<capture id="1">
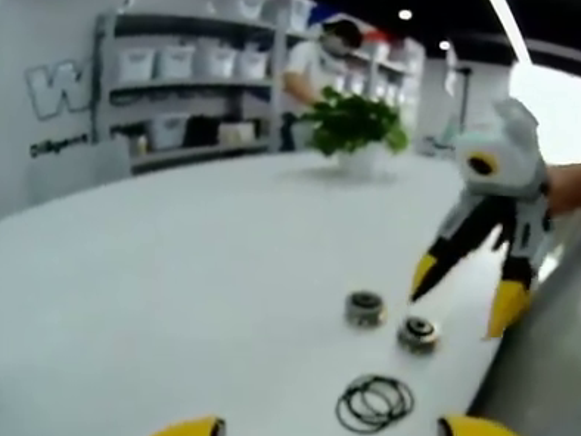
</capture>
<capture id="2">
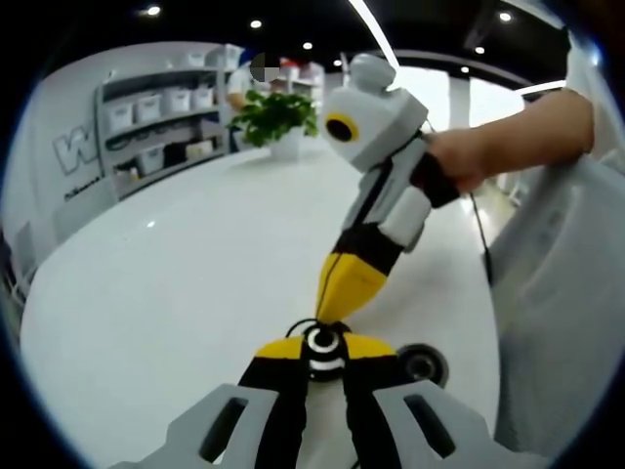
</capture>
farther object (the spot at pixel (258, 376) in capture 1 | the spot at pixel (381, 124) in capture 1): spot at pixel (381, 124) in capture 1
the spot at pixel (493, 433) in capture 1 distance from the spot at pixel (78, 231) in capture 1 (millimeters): 742
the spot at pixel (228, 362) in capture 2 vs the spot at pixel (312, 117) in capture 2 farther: spot at pixel (312, 117) in capture 2
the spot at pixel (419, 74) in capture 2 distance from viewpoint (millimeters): 3311
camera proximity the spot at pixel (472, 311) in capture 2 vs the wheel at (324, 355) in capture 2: wheel at (324, 355) in capture 2
